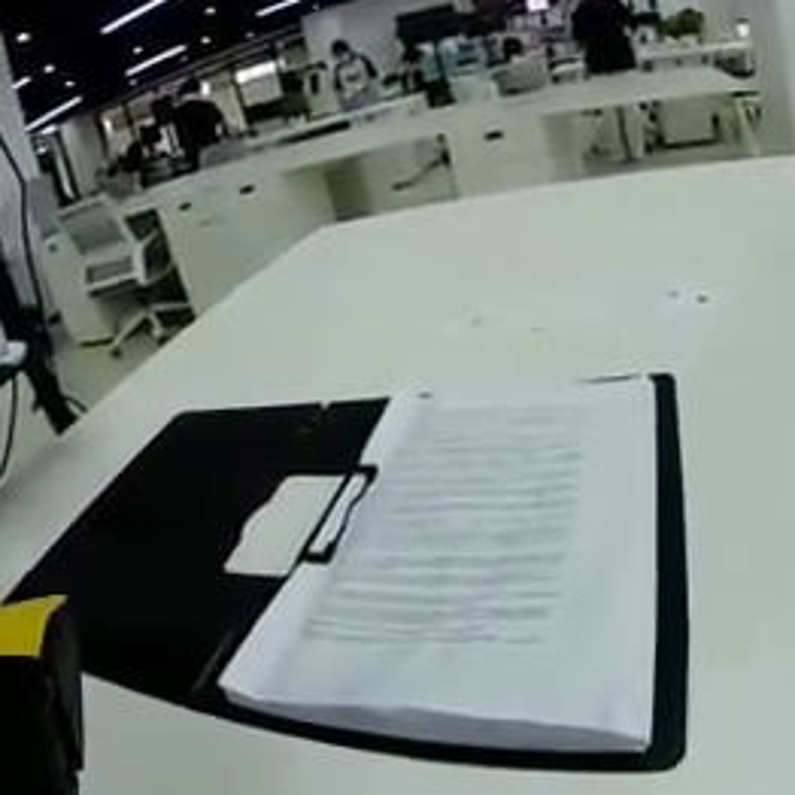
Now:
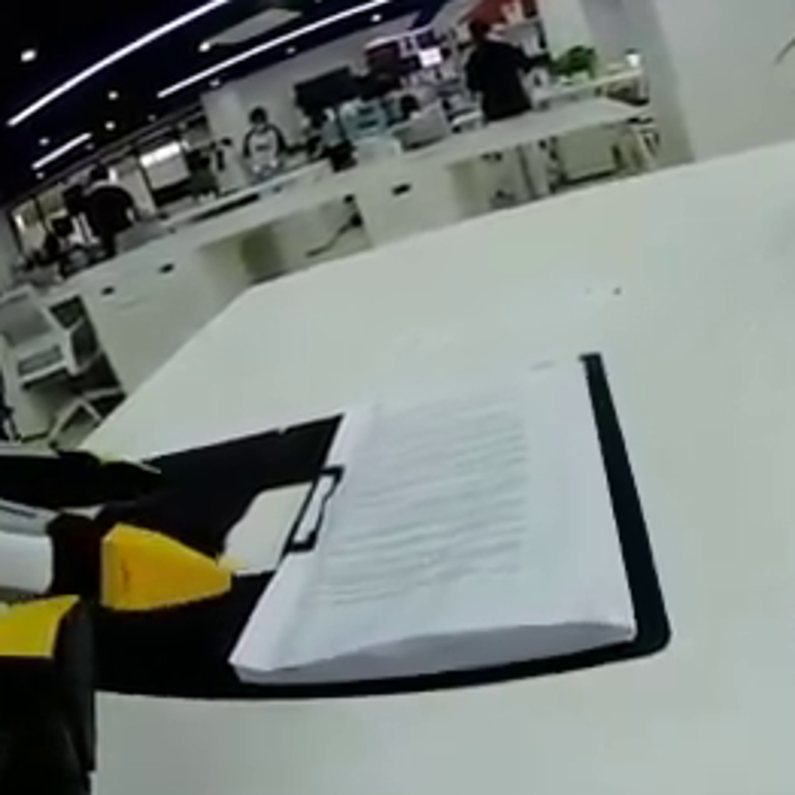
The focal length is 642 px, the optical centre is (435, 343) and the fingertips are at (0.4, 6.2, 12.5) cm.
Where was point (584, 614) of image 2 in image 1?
[596, 715]
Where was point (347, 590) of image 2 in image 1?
[355, 625]
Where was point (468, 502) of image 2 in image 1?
[503, 544]
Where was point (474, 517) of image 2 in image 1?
[506, 566]
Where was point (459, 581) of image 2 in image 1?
[474, 645]
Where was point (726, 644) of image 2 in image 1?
[745, 749]
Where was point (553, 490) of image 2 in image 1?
[596, 548]
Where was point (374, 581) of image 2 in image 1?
[385, 621]
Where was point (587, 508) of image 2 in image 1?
[626, 578]
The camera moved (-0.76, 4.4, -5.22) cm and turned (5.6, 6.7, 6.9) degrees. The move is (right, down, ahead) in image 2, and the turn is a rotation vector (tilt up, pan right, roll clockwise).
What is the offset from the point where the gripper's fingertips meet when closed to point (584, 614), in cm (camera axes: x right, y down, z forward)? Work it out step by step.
Same point in image 1: (596, 715)
Lens distortion: too large to triangulate
Depth by eye ≈ 27.3 cm
Right of the camera ≈ 6.9 cm
Down from the camera ≈ 12.5 cm
Offset = (right, down, depth) - fingertips = (6.9, 12.5, 27.3) - (0.4, 6.2, 12.5) = (6.5, 6.3, 14.8) cm
Would closing now pinch that exact spot? no
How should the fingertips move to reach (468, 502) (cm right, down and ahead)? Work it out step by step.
Same point in image 1: (503, 544)
Lens distortion: small
Corrected for the turn = (503, 544) rotated by (-5.6, -6.7, -6.9) degrees = (457, 608)
Shift in y = 608 - 502 = 106 px
Pixels from centre = 608 - 343 = 265 px
Depth = (focal length * move down - pixels from centre * move ahead) / shift = (642 * 4.4 - 265 * (-5.22)) / 106 = (2824.8 - (-1383.3)) / 106 = 4208.1 / 106 = 39.7 cm
Right of the camera ≈ 2.1 cm
Down from the camera ≈ 10.0 cm
Offset = (right, down, depth) - fingertips = (2.1, 10.0, 39.7) - (0.4, 6.2, 12.5) = (1.7, 3.8, 27.2) cm
Would closing now pinch that exact spot? no
